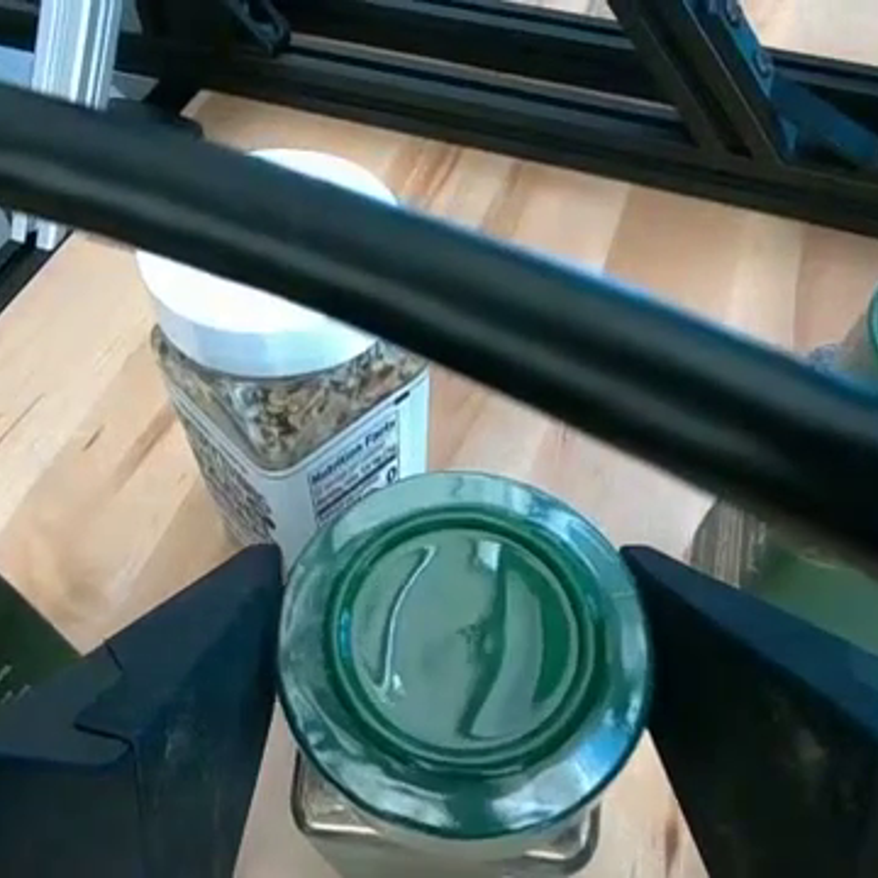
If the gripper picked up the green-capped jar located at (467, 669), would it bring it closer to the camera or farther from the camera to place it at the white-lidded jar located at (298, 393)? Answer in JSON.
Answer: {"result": "farther"}
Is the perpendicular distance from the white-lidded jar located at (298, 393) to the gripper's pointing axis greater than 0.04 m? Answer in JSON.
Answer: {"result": false}
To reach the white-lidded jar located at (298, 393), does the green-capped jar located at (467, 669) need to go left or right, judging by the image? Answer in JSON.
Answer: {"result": "left"}
